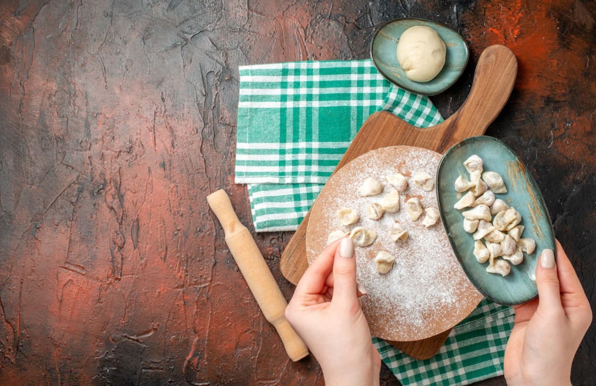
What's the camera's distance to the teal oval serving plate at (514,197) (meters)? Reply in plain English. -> Depth: 0.64 metres.
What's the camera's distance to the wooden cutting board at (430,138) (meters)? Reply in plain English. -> Depth: 0.70 metres.
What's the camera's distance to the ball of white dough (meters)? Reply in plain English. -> Depth: 0.70 metres.
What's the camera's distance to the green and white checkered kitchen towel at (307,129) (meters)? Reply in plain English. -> Depth: 0.74 metres.
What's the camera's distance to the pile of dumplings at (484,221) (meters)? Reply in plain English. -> Depth: 0.63 metres.
